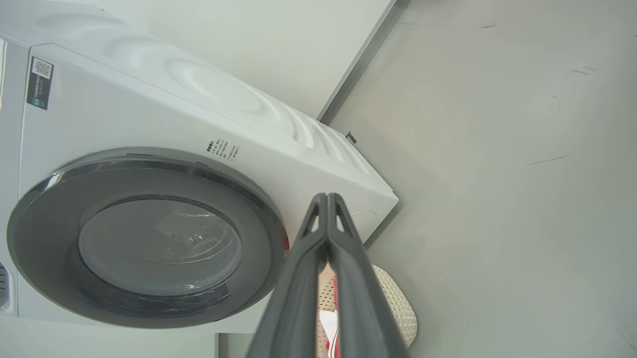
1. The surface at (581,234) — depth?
Close to 319 mm.
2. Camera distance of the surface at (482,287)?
Somewhere near 400 mm.
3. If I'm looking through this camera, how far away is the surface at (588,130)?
Maybe 354 mm.
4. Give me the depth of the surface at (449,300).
The depth is 439 mm.
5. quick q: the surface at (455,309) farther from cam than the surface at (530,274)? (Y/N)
Y
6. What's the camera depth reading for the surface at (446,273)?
Somewhere near 462 mm.
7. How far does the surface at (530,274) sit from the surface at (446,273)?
I get 136 mm.
